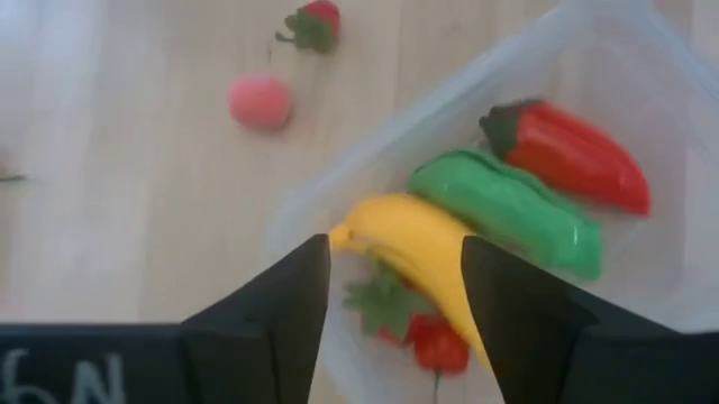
| estimated 3D distance, the red pepper @ (573, 163) to the strawberry @ (385, 301) | 10.0 cm |
| the red pepper @ (573, 163) depth estimate | 15.4 cm |
| distance camera to the point at (230, 174) | 20.6 cm |
| real distance the point at (230, 174) to the banana @ (416, 253) | 11.6 cm |
| range to the point at (473, 369) | 17.9 cm |
